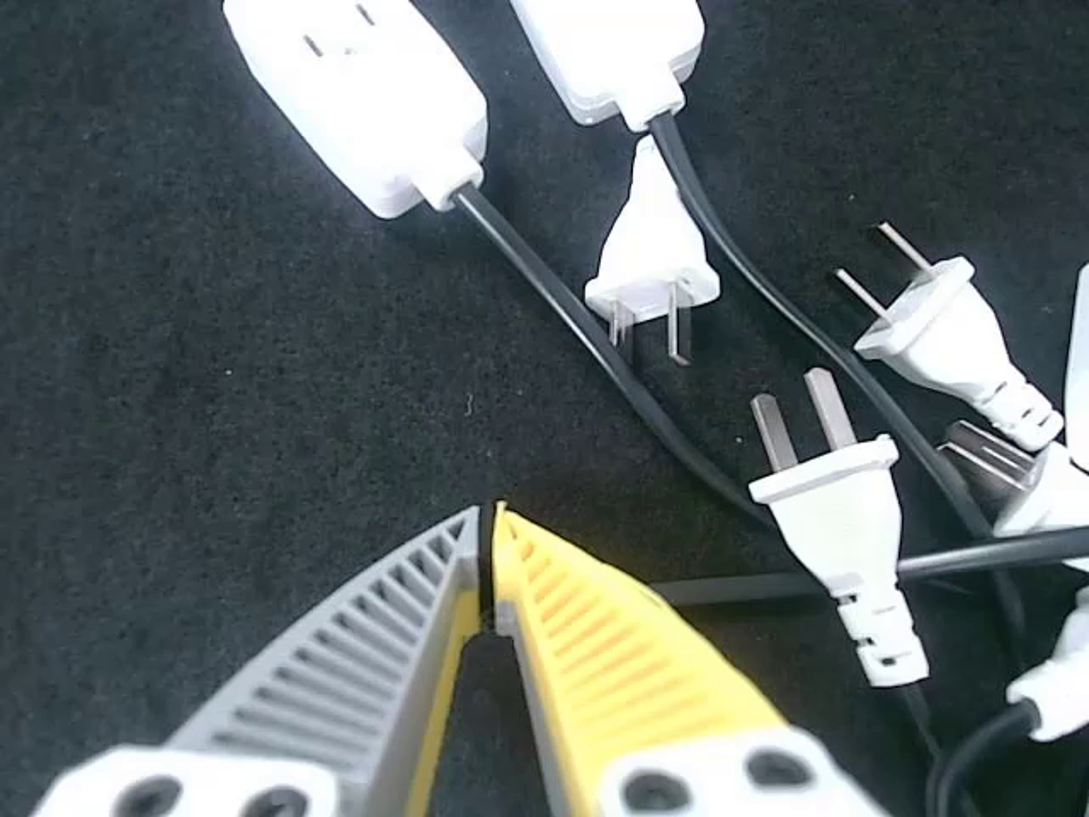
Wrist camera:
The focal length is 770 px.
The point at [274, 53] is 0.8 inches above the work surface.
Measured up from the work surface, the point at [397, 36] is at 0.8 inches.
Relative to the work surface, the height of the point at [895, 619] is 0.8 inches.
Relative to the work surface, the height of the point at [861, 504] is 0.9 inches.
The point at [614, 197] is 0.0 inches above the work surface.
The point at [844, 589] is 0.7 inches above the work surface.
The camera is 5.8 inches above the work surface.
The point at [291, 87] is 0.7 inches above the work surface.
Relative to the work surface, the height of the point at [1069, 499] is 0.6 inches.
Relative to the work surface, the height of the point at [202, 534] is 0.0 inches.
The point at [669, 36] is 0.6 inches above the work surface.
